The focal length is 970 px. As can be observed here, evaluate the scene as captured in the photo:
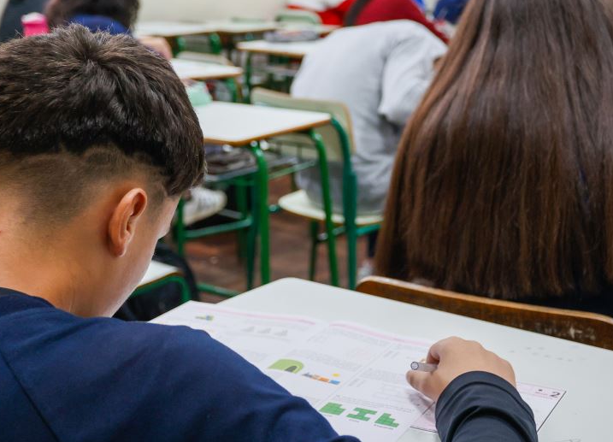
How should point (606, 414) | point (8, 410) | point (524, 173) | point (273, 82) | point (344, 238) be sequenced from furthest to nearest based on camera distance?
point (273, 82) > point (344, 238) > point (524, 173) > point (606, 414) > point (8, 410)

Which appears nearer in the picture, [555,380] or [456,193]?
[555,380]

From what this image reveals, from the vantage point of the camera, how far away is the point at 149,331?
71cm

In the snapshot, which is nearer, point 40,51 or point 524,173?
point 40,51

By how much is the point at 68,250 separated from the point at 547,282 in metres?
0.83

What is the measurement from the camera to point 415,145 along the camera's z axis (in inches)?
59.6

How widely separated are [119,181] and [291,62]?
5749mm

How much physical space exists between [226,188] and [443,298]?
9.67 ft

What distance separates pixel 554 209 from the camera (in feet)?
4.50

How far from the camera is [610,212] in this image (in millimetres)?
1359

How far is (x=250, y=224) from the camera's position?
341 centimetres

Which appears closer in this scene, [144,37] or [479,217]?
[479,217]

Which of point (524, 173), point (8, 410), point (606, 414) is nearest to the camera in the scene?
point (8, 410)

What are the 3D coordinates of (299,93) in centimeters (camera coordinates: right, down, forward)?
(-2, -44, 334)

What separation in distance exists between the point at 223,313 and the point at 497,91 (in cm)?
52

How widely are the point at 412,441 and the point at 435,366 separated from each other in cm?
9

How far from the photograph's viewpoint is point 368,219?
316cm

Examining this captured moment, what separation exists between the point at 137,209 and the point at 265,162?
78.9 inches

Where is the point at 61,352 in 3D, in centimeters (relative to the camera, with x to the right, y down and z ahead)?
(-17, 9, 68)

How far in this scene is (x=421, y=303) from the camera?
55.4 inches

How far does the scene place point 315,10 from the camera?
731 centimetres

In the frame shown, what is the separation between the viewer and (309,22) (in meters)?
6.83

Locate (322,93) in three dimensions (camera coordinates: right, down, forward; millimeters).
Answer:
(55, -429, 3258)
